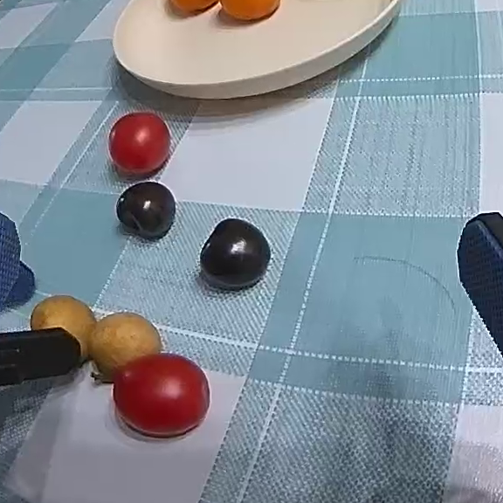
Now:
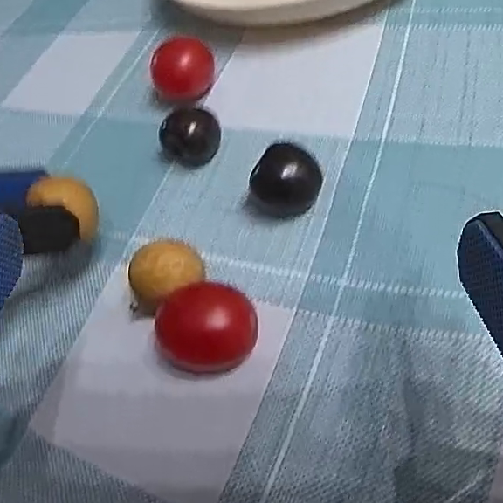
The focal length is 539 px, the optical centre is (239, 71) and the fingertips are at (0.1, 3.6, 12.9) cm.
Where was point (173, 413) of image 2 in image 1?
[133, 473]
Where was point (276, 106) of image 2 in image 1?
[227, 181]
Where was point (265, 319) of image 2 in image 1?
[215, 388]
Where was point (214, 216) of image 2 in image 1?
[168, 289]
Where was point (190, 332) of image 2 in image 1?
[146, 400]
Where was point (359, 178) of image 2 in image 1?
[306, 252]
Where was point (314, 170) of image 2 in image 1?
[262, 246]
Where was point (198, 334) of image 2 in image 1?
[154, 402]
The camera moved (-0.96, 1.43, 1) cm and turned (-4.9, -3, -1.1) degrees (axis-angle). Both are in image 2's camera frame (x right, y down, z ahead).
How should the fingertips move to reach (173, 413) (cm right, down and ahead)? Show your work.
Same point in image 1: (133, 473)
Lens distortion: too large to triangulate
Depth ≈ 15.2 cm
Right of the camera ≈ -2.2 cm
Down from the camera ≈ 11.4 cm
Offset = (right, down, depth) - fingertips = (-2.2, 11.4, 15.2) - (0.1, 3.6, 12.9) = (-2.3, 7.8, 2.3) cm
Between the fingers? no
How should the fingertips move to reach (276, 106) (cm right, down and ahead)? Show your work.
Same point in image 1: (227, 181)
Lens distortion: small
With the camera's turn undone = (227, 181) rotated by (4.9, 3, 1.1) degrees = (254, 134)
Shift in y = 134 - 106 = 28 px
Pixels from centre = 134 - 71 = 63 px
Depth = (focal length × move down - pixels from centre × move ahead) / shift = (539 × 1.43 - 63 × 1) / 28 = (770.77 - 63) / 28 = 707.77 / 28 = 25.3 cm
Right of the camera = (x - centre x) × depth / focal length = (276 - 239) × 25.3 / 539 = 1.7 cm
Down from the camera = (y - centre y) × depth / focal length = (106 - 71) × 25.3 / 539 = 1.6 cm
Offset = (right, down, depth) - fingertips = (1.7, 1.6, 25.3) - (0.1, 3.6, 12.9) = (1.6, -2.0, 12.4) cm
Between the fingers? no
